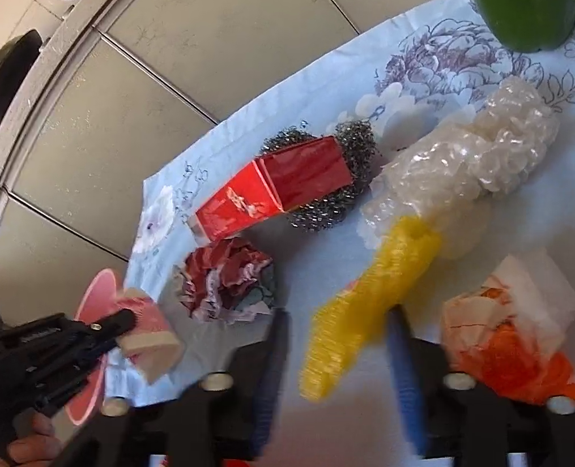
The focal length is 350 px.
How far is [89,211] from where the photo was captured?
701 mm

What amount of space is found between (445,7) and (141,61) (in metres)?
0.596

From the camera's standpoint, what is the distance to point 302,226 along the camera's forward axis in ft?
0.665

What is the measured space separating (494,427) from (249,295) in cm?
16.5

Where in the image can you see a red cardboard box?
(274,188)

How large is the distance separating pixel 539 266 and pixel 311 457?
134 millimetres

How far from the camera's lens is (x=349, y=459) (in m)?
0.132

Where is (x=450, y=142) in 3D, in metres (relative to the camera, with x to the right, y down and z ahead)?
(0.064, -0.036, 0.124)

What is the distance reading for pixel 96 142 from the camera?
0.638 m

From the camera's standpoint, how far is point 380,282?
0.119 metres

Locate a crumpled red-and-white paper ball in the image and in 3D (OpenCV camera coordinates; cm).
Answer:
[223, 278], at (-3.5, 2.5, 18.8)

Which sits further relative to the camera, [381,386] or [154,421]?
[381,386]

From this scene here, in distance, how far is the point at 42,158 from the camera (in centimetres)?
59.6

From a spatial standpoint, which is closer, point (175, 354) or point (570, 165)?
point (570, 165)

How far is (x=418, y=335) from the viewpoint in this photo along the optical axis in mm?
141

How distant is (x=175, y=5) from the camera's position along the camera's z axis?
0.562 metres

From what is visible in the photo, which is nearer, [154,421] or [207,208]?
[154,421]

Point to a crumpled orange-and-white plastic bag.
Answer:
(512, 346)

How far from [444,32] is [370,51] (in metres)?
0.063

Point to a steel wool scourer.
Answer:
[336, 193]

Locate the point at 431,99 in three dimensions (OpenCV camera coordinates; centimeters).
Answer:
(8.8, -8.4, 19.4)

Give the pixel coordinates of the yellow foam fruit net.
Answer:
[370, 301]
